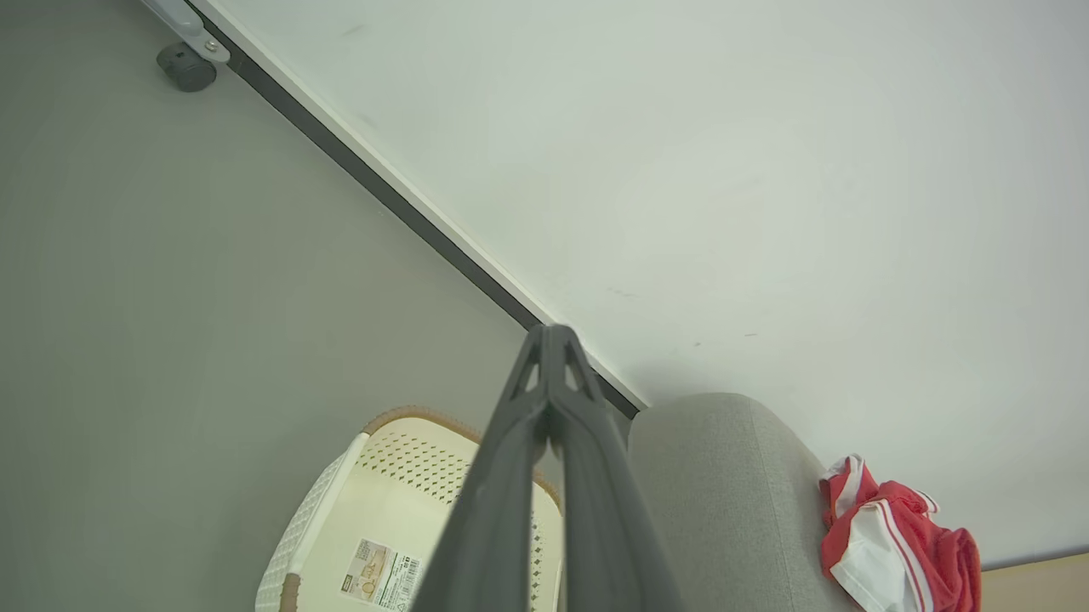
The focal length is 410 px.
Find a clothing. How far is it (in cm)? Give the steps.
Position in the image: (893, 536)
Opposite edges: (826, 533), (969, 533)
Size in pixels = 969 - 826 = 143 px
True size ≈ 16.7 cm
Distance = focal length · true size / size in pixels = 410 · 16.7 / 143 = 47.9 cm
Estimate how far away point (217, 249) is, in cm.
47.6
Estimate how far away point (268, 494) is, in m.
0.415
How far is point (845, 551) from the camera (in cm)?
47.6
